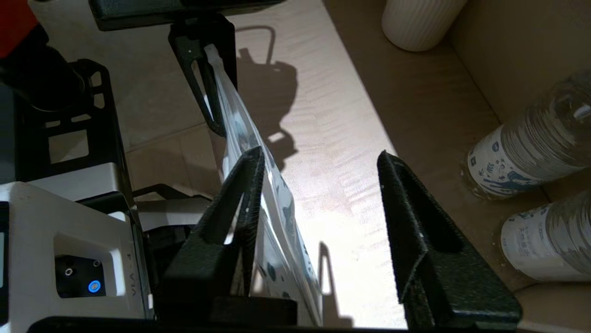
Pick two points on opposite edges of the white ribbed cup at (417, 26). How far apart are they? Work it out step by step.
Actual size: about 8.7 cm
Edges: (382, 26), (450, 26)
Apparent size = 450 - 382 = 68 px
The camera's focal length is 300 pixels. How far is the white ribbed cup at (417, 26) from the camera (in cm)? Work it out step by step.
Distance = focal length * actual size / apparent size = 300 * 8.7 / 68 = 38.4 cm
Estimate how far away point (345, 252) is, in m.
0.315
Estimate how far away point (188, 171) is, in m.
1.117
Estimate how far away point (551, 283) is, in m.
0.291
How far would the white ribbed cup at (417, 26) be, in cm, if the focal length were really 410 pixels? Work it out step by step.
Distance = focal length * actual size / apparent size = 410 * 8.7 / 68 = 52.5 cm
